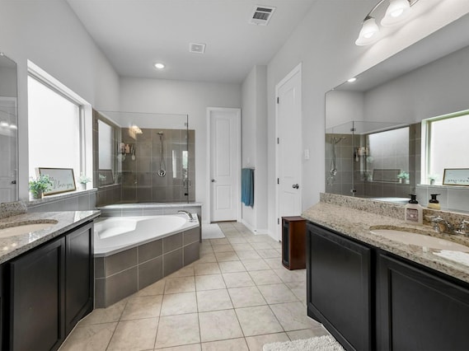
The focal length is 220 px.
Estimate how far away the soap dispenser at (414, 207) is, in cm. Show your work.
Opposite edges: (413, 194), (413, 222)
True size ≈ 16.4 cm
Apparent size = 222 − 194 = 28 px
Distance = focal length × true size / apparent size = 220 × 16.4 / 28 = 128.9 cm
